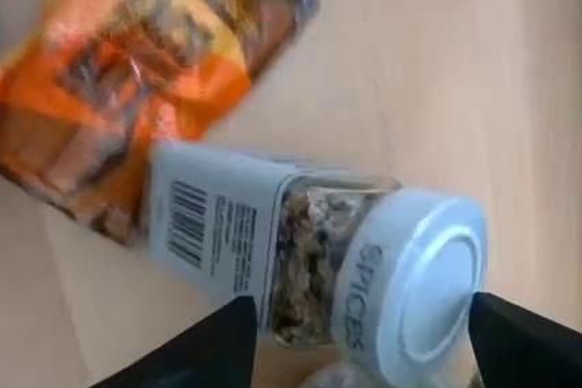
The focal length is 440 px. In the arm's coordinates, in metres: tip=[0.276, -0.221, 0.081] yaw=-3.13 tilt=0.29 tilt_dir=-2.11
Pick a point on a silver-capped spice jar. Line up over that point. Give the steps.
Silver-capped spice jar: at (317, 266)
Where the gripper would land: (358, 319)
Error right in the picture ~ -0.012 m
Error up in the picture ~ 0.015 m
Picture right, in the arm's axes = (cos(yaw), sin(yaw)) = (cos(-3.13), sin(-3.13)) = (-1.000, -0.012)
Picture up, in the arm's axes = (-sin(yaw), cos(yaw)) = (0.012, -1.000)
Move = error right * picture right + error up * picture up = -0.012 * (-1.000, -0.012) + 0.015 * (0.012, -1.000) = (0.012, -0.015) m
Target = tip + move = (0.276, -0.221) + (0.012, -0.015) = (0.288, -0.236) m
Distance to move = sqrt(0.012**2 + (-0.015)**2) = 0.019 m
Lined up to begin with (within 0.02 m)? 0.019 < 0.02, so yes
